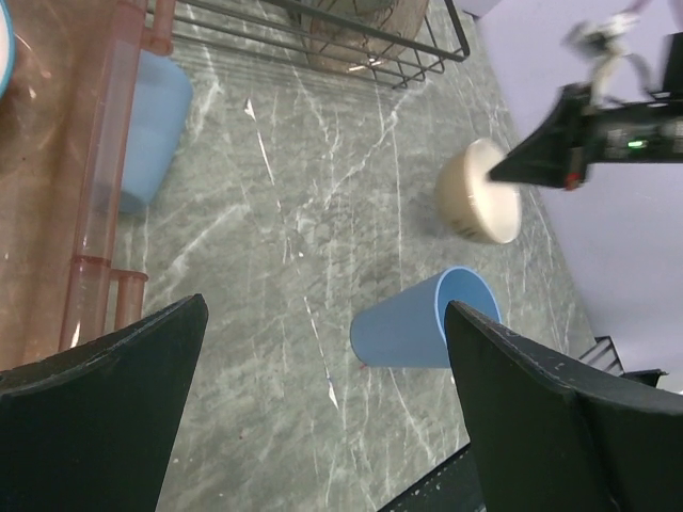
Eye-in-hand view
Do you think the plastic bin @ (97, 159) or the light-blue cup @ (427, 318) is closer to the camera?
the plastic bin
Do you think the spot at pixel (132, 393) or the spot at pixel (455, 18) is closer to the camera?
the spot at pixel (132, 393)
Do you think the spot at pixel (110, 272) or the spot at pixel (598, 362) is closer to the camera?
the spot at pixel (110, 272)
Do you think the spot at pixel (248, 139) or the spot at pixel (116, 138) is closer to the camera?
the spot at pixel (116, 138)
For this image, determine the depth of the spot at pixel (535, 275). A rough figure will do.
0.70 m
